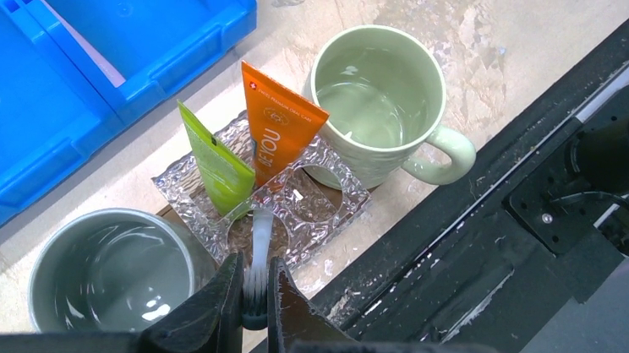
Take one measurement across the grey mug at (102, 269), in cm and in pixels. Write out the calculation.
Actual span ≈ 10.1 cm
Endpoints: (32, 270), (213, 268)
Span in the image = sqrt((213 - 32)^2 + (270 - 268)^2) = 181 px
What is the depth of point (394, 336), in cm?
31.2
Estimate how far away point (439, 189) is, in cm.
35.0
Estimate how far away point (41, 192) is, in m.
0.296
